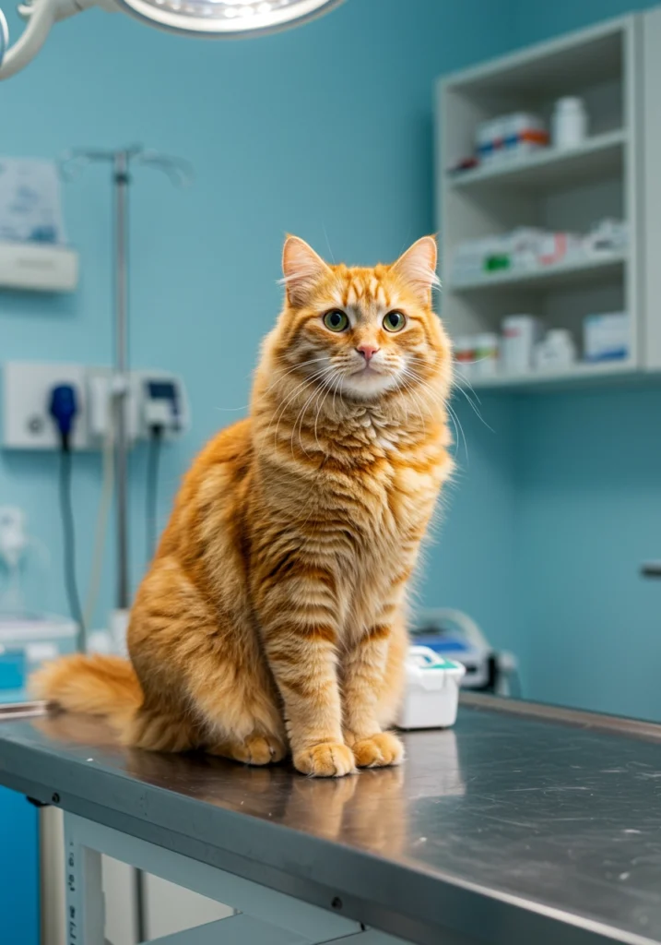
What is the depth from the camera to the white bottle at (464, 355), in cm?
329.1
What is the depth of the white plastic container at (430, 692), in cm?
148.2
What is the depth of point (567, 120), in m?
3.082
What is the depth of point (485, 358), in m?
3.244
